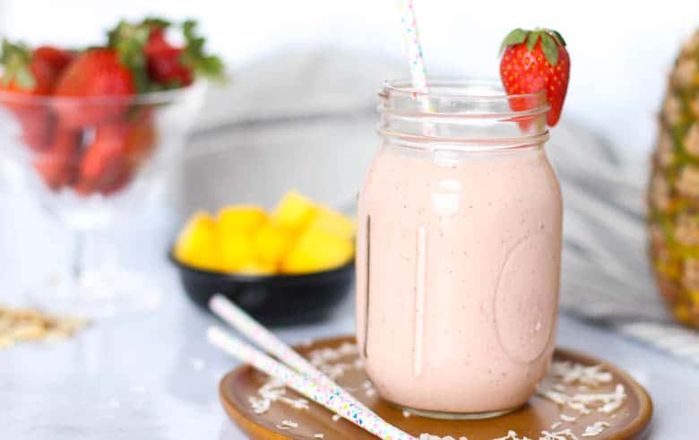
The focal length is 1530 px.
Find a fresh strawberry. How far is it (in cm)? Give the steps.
Position in the image: (163, 54)
Endpoints: (109, 38), (222, 72)
Apparent size = sqrt((222 - 109)**2 + (72 - 38)**2) = 118 px
True size ~ 5.9 cm
Distance from the camera = focal length * true size / apparent size = 1530 * 5.9 / 118 = 76.5 cm
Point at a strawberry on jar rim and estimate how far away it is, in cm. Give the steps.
Position in the image: (536, 67)
Endpoints: (519, 29), (559, 117)
Apparent size = sqrt((559 - 519)**2 + (117 - 29)**2) = 97 px
True size ~ 3.5 cm
Distance from the camera = focal length * true size / apparent size = 1530 * 3.5 / 97 = 55.2 cm
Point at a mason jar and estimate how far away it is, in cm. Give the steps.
Position in the image: (459, 251)
Endpoints: (453, 415), (461, 81)
Apparent size = sqrt((461 - 453)**2 + (415 - 81)**2) = 334 px
True size ~ 12.2 cm
Distance from the camera = focal length * true size / apparent size = 1530 * 12.2 / 334 = 55.9 cm
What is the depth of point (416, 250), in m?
0.56
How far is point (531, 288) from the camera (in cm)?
56.5
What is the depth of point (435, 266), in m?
0.56
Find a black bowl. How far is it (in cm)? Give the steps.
Position in the image: (271, 291)
Endpoints: (183, 284), (342, 297)
Apparent size = sqrt((342 - 183)**2 + (297 - 284)**2) = 160 px
True size ~ 7.4 cm
Distance from the camera = focal length * true size / apparent size = 1530 * 7.4 / 160 = 70.8 cm
